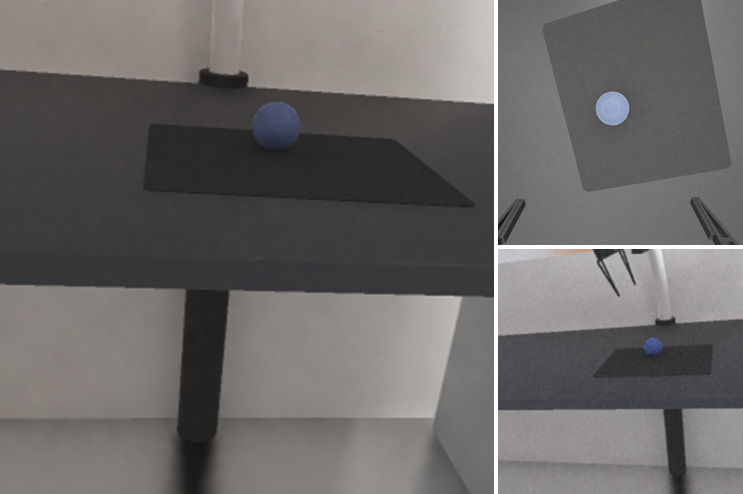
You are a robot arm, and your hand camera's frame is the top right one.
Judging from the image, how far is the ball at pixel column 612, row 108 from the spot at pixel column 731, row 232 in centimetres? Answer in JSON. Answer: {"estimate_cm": 32.2}
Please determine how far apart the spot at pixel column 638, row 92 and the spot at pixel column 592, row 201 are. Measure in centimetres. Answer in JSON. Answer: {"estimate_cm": 23.6}
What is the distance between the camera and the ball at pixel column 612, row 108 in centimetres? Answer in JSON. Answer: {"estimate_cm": 25.9}
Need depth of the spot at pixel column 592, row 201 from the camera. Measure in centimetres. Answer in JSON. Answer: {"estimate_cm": 34.0}
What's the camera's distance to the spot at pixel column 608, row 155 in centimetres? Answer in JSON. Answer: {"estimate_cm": 32.6}
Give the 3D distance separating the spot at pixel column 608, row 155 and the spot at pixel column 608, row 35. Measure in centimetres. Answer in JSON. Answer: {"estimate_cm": 22.2}
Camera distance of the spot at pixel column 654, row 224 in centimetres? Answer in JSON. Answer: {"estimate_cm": 33.4}
